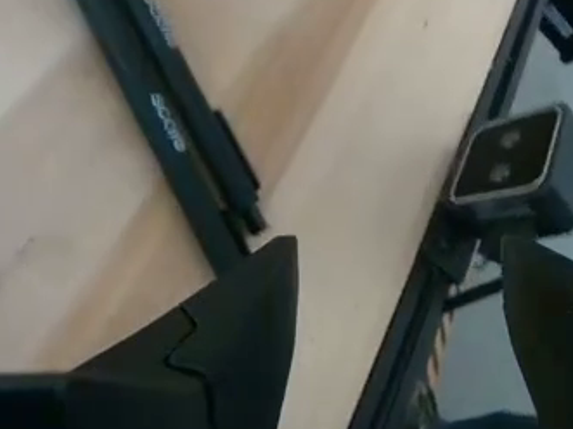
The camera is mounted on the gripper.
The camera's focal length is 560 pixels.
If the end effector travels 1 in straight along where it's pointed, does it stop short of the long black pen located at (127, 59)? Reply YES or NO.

YES

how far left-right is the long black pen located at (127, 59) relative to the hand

left: 76 mm

